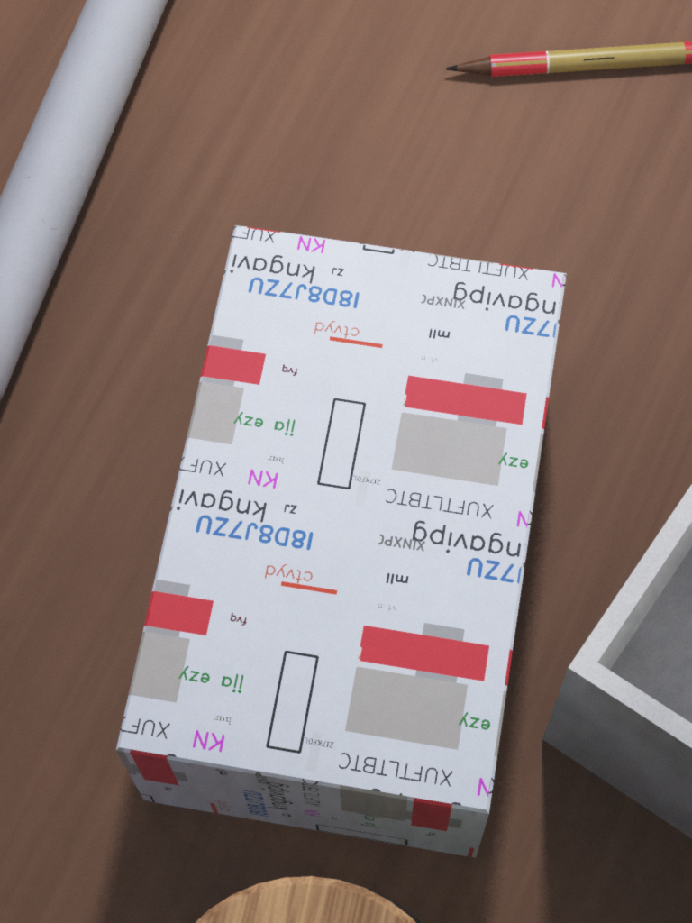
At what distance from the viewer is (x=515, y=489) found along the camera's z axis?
1.578 ft

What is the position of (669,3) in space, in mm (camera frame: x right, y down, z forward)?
(112, -159, 618)

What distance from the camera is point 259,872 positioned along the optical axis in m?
0.51

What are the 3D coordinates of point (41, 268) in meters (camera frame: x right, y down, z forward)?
(-0.095, -0.061, 0.559)

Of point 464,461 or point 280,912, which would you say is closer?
point 280,912

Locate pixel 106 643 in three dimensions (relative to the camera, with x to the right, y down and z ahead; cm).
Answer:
(-7.1, 5.4, 53.2)

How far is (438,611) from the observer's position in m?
0.47

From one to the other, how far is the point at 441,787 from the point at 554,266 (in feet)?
0.65

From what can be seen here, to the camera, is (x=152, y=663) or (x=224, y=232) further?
(x=224, y=232)

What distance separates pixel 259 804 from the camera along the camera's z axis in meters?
0.49

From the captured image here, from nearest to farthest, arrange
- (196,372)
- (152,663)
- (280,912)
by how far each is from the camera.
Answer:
(280,912), (152,663), (196,372)

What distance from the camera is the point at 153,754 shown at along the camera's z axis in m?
0.46

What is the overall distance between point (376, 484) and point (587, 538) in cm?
9.1

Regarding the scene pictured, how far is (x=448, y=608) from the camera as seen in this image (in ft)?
1.54

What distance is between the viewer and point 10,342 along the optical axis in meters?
0.55

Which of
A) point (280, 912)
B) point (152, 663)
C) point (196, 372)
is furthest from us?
point (196, 372)

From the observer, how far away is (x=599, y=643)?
0.45 m

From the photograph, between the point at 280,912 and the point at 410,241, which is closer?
the point at 280,912

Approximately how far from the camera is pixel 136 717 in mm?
458

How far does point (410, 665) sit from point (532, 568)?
0.291 ft

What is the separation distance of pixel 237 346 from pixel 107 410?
7.9cm

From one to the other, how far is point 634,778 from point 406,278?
15.4 centimetres

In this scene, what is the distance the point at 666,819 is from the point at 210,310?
0.21 m
